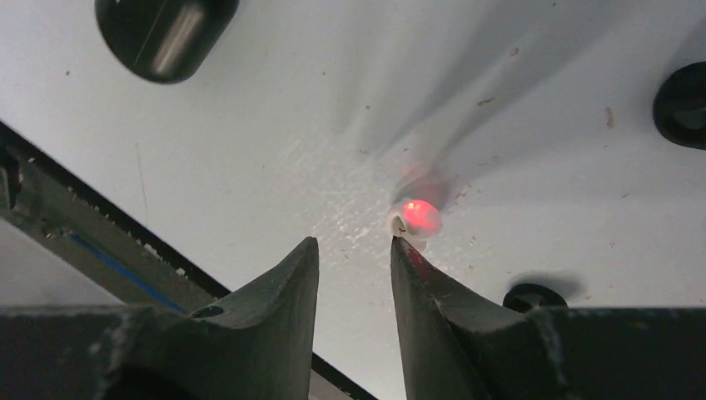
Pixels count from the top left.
Say the depth of the spot at pixel column 179, row 161.
a. 19 centimetres
b. 11 centimetres
Answer: a.
Of the spot at pixel column 141, row 242 and the spot at pixel column 285, row 197, which is a longer way from the camera?
a. the spot at pixel column 285, row 197
b. the spot at pixel column 141, row 242
Answer: b.
From where the camera is, is the spot at pixel column 354, row 286 the more distant one compared to the spot at pixel column 91, row 217?
a. No
b. Yes
Answer: a.
